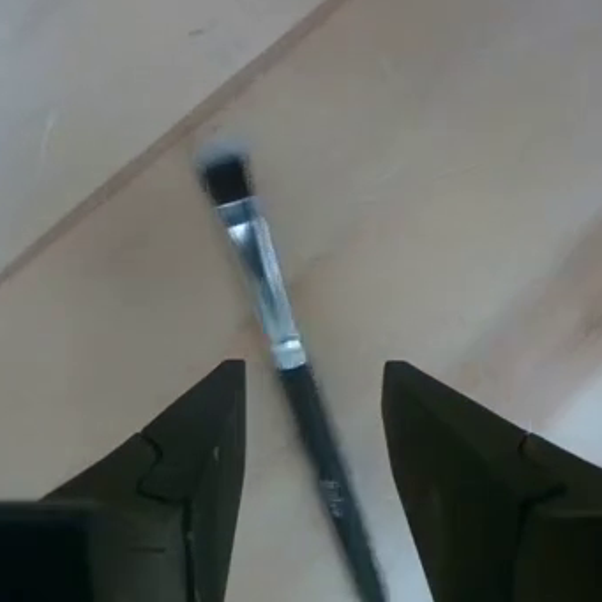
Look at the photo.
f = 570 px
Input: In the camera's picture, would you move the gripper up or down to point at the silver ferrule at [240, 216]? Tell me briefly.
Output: I'd say up.
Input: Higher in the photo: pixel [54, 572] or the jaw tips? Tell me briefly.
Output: In the photo, the jaw tips appear higher than pixel [54, 572].
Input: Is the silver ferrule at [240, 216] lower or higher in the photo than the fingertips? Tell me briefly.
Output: The silver ferrule at [240, 216] is higher in the photo.
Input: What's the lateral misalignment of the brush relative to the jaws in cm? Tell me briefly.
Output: My estimate is 2.0 centimeters to the left.
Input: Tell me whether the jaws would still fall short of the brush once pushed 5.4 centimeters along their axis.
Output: no
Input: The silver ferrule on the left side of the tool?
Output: yes
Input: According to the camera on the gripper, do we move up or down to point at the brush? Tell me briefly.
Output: Up in the wrist-cam view.
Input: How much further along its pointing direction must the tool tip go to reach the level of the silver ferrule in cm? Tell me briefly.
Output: Roughly 2.7 centimeters ahead of the tips.
